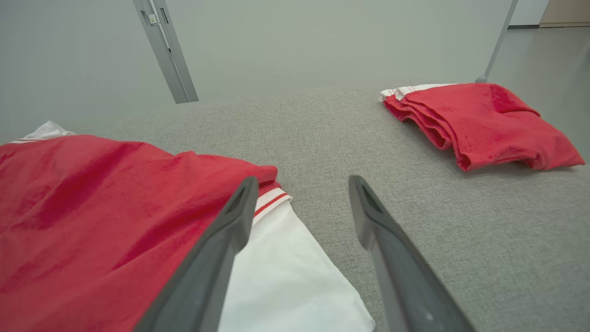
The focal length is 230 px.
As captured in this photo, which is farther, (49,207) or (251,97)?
(251,97)

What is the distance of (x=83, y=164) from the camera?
201 mm

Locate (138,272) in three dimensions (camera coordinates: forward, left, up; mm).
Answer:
(147, 101, -71)

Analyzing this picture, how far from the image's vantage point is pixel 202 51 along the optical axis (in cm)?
63.5

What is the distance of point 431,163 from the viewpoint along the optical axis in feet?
0.764

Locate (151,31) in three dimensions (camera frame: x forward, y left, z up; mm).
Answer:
(592, 376, 354)

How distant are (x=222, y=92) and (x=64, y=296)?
657 millimetres

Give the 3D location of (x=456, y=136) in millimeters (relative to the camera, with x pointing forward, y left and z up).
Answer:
(217, -158, 27)

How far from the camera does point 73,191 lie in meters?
0.195

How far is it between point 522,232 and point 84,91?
3.250 ft

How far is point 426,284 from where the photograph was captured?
0.063 meters

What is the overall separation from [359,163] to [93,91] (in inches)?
32.65

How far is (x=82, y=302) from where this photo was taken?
0.434ft

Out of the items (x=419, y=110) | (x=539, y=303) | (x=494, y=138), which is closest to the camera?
(x=539, y=303)

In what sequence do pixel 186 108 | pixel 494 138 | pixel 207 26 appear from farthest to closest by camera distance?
pixel 207 26
pixel 186 108
pixel 494 138

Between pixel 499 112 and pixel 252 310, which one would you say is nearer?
pixel 252 310

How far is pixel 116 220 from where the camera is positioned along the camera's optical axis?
0.182 m

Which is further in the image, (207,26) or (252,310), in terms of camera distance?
(207,26)

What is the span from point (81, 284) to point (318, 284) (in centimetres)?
16.1

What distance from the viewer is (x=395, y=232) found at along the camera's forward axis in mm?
78

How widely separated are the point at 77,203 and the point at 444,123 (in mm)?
352

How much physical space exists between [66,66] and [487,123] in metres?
0.960

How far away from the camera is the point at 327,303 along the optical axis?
0.466ft
